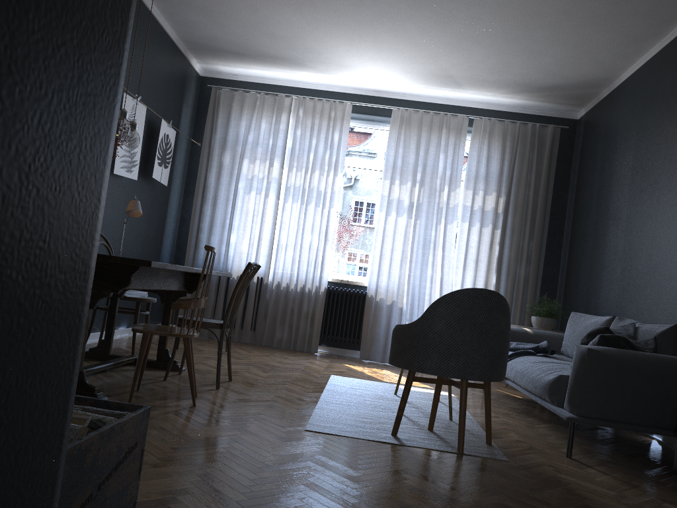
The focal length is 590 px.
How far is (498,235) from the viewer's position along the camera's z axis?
627cm

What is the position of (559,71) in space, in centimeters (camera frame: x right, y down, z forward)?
(205, -178, 544)

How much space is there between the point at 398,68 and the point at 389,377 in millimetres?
3050

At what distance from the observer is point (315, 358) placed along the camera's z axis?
19.3 feet

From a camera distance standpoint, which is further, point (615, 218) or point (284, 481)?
point (615, 218)

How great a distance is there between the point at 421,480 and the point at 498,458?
675 millimetres

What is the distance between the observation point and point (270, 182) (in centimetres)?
645

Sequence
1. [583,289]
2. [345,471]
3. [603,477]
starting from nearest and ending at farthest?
1. [345,471]
2. [603,477]
3. [583,289]

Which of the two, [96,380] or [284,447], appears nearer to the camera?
[284,447]

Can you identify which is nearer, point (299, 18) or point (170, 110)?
point (299, 18)

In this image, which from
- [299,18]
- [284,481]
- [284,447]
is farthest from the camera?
[299,18]

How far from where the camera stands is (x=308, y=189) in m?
6.40

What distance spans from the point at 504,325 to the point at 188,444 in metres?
1.60

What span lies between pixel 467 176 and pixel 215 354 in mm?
3258

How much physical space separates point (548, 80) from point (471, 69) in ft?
2.48

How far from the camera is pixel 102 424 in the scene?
135cm

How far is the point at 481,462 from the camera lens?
2.74 metres

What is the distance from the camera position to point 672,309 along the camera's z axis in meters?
3.96

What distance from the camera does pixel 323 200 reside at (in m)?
6.38

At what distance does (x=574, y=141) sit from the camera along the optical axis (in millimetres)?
6492

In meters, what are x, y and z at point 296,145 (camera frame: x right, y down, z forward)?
(-0.46, -1.31, 6.48)

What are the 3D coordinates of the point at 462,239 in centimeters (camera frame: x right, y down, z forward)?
(133, -25, 631)

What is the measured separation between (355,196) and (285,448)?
4573mm
